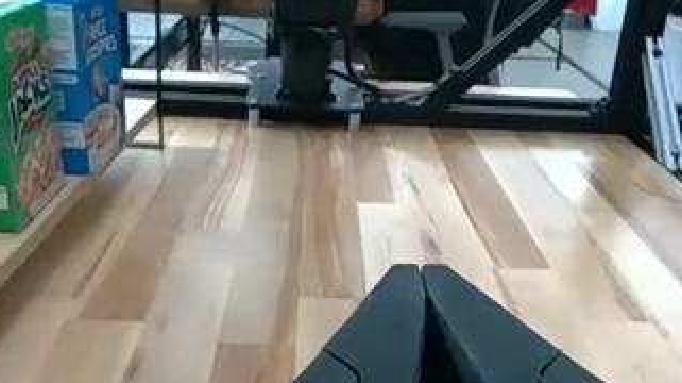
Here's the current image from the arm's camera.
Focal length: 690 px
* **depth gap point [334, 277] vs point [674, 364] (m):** 0.072
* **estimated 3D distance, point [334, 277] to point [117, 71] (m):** 0.226
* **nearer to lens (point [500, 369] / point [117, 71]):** point [500, 369]
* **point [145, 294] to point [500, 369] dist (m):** 0.393
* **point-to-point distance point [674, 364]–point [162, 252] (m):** 0.335
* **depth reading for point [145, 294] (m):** 0.436
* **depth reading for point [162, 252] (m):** 0.484
